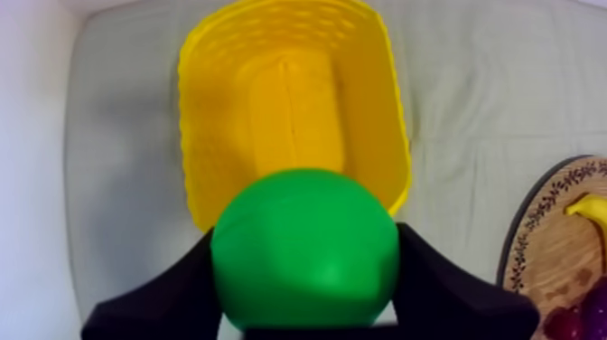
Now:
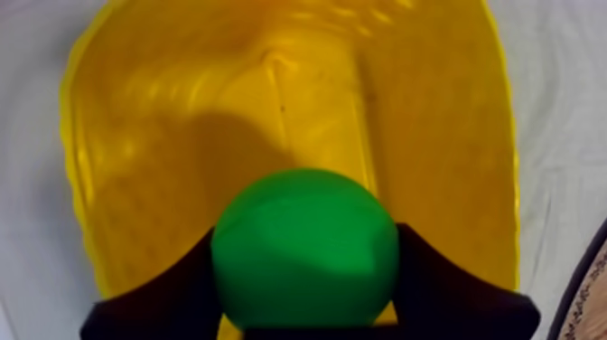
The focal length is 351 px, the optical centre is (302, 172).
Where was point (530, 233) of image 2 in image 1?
[462, 183]
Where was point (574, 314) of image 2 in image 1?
[516, 259]
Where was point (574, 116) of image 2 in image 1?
[493, 101]
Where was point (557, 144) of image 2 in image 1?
[479, 120]
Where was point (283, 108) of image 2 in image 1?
[288, 90]
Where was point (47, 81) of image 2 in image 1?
[142, 68]
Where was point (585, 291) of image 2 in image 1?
[523, 239]
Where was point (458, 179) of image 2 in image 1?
[377, 114]
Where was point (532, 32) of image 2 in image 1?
[455, 46]
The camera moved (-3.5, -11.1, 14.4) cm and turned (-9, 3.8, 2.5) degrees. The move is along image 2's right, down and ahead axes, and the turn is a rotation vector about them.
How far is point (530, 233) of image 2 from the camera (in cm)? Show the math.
In image 1: (462, 183)
Lens distortion: too large to triangulate
Depth ≈ 25.5 cm
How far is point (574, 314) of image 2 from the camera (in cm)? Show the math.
In image 1: (516, 259)
Lens distortion: too large to triangulate
Depth ≈ 26.0 cm
